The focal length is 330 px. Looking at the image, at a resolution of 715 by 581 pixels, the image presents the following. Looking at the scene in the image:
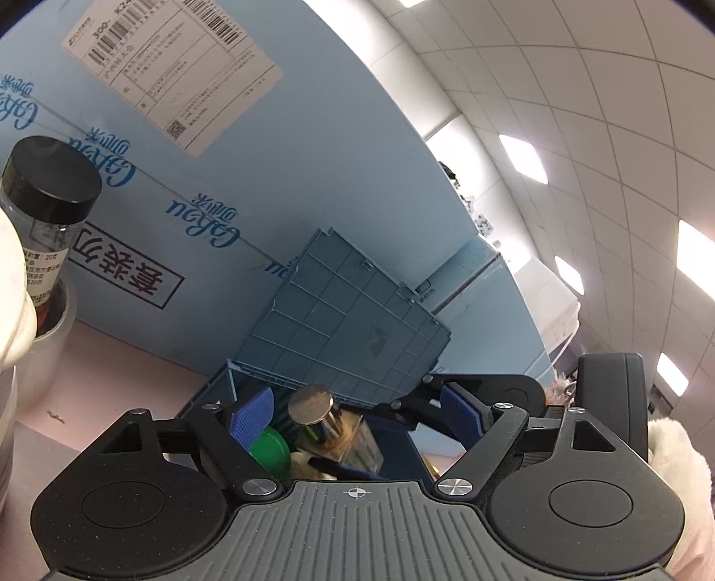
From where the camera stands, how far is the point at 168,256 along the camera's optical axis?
0.676 ft

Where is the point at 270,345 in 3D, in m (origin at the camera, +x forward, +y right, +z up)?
(0.202, -0.055, -0.023)

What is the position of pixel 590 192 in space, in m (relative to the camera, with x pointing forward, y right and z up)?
(2.503, 2.229, 1.115)

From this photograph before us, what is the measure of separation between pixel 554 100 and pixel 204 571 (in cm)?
300.5

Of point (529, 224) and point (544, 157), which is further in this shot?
point (529, 224)

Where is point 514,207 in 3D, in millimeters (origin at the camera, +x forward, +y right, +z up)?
(4643, 2428, 1570)

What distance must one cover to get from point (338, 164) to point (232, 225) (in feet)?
0.270

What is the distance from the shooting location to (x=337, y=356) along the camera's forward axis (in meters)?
0.245

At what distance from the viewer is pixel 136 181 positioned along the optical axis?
163mm

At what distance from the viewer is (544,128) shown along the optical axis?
7.932ft

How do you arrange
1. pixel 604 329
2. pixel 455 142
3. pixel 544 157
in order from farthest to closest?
pixel 604 329, pixel 455 142, pixel 544 157

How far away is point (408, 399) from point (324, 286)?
8.7 cm

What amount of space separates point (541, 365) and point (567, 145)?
282.5cm

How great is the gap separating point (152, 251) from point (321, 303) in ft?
0.416

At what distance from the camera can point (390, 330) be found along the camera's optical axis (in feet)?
0.886

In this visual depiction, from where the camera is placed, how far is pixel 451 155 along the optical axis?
155.47 inches

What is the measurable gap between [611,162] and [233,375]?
9.599ft

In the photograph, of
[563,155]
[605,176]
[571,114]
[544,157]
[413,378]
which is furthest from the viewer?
[544,157]

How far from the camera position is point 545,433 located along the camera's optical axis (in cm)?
8.6

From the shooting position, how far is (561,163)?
2632 millimetres

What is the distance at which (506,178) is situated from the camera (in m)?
4.153

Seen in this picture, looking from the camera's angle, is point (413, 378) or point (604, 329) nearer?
point (413, 378)
